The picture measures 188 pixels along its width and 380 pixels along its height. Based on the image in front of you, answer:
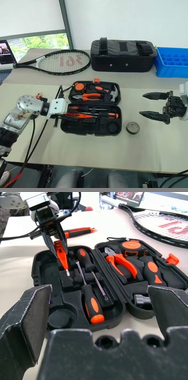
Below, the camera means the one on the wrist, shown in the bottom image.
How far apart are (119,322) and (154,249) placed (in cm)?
23.1

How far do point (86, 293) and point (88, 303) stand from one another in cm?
2.5

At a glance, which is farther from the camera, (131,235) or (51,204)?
(131,235)

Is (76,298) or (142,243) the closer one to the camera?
(76,298)

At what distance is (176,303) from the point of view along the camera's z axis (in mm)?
73

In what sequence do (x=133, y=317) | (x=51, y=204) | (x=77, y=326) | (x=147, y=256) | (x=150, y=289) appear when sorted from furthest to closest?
(x=147, y=256) → (x=51, y=204) → (x=133, y=317) → (x=77, y=326) → (x=150, y=289)

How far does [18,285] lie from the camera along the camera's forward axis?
0.318m

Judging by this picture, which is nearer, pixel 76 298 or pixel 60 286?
pixel 76 298

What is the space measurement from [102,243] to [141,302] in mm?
214

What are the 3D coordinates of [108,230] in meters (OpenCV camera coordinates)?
(0.053, -0.200, 0.560)

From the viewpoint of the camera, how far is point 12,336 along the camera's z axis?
5.7 cm

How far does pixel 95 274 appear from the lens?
0.313m

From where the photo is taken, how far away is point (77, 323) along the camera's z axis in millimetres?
225

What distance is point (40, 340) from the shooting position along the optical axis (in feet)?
0.245

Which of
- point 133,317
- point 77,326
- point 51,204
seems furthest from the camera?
point 51,204

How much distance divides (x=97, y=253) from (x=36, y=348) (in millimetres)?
318

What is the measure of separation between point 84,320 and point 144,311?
0.093m

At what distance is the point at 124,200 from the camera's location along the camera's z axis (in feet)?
3.257

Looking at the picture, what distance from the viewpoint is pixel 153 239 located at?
0.504 meters

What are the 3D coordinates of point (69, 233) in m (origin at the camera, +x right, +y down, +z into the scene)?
(-0.081, -0.172, 0.503)

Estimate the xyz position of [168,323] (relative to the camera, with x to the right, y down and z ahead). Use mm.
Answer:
(38, 19, 79)

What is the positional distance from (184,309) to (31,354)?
68 mm

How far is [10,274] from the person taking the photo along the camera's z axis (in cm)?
34.5
